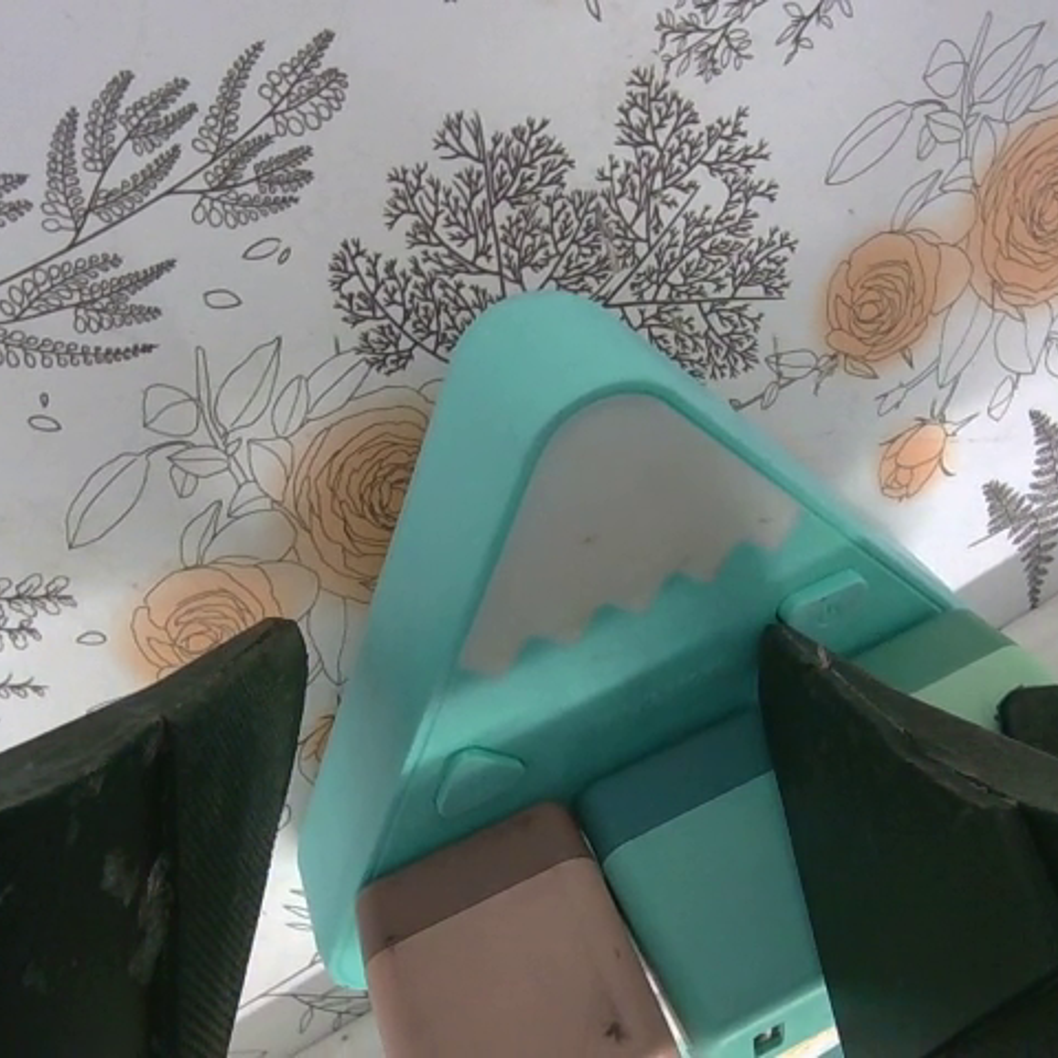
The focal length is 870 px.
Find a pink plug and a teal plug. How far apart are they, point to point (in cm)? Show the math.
Pink plug: at (519, 946), depth ≈ 13.1 cm
Teal plug: at (715, 895), depth ≈ 13.2 cm
Difference across the image ≈ 3.1 cm
Depth difference = 13.2 - 13.1 = 0.1 cm
Distance = √(difference across the image² + depth difference²) = √(3.1² + 0.1²) = 3.1 cm
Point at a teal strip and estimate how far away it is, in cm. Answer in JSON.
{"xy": [646, 666], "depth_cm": 13.9}
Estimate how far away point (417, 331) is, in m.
0.150
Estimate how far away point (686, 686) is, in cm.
14.5
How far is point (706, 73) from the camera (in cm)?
14.6
